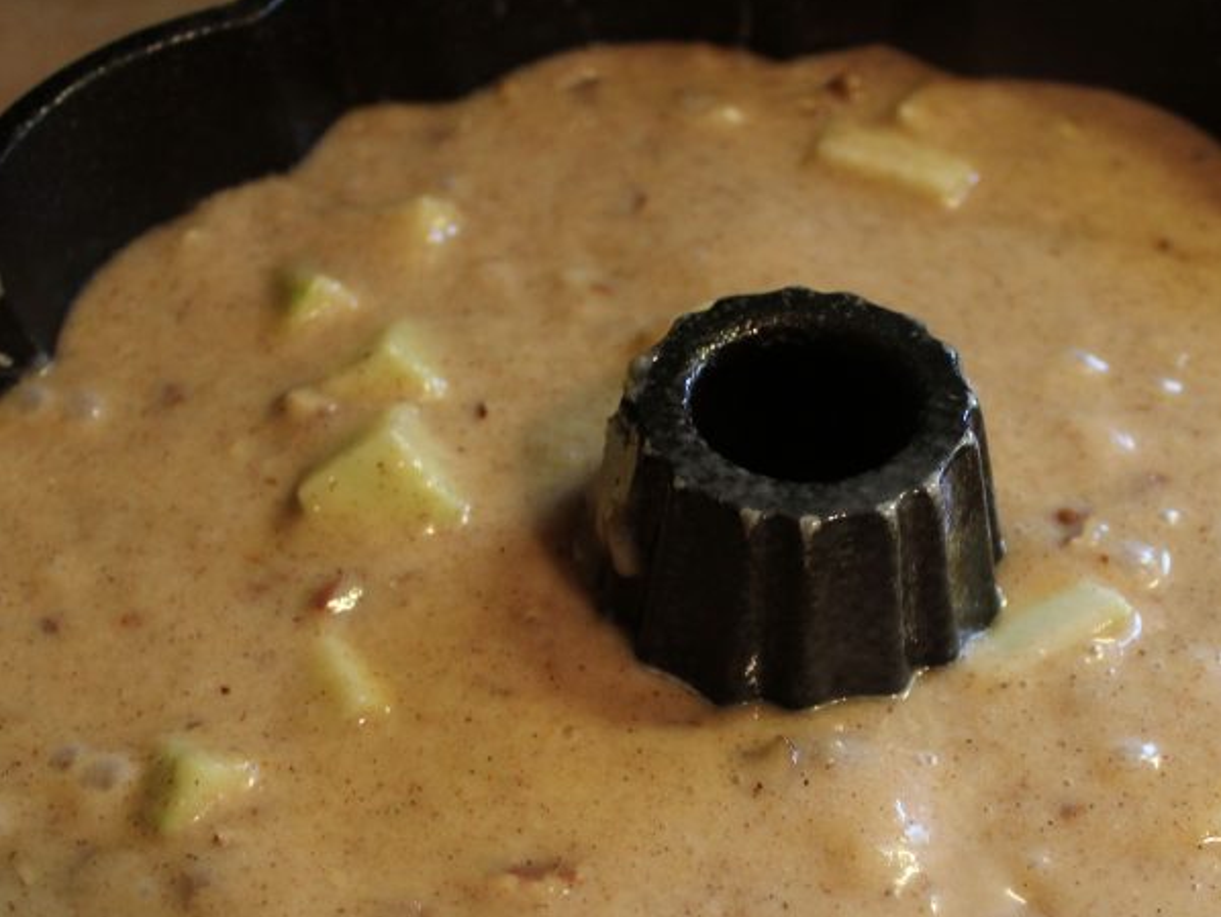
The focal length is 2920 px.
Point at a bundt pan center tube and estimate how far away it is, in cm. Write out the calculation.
Position in the image: (795, 501)
Endpoints: (766, 699), (827, 297)
Span in pixels = sqrt((827 - 766)**2 + (699 - 297)**2) = 407 px
Physical span ~ 4.9 cm
Distance = focal length * physical span / span in pixels = 2920 * 4.9 / 407 = 35.2 cm
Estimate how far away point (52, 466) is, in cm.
38.4
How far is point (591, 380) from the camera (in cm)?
39.1
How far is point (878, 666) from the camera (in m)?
0.354
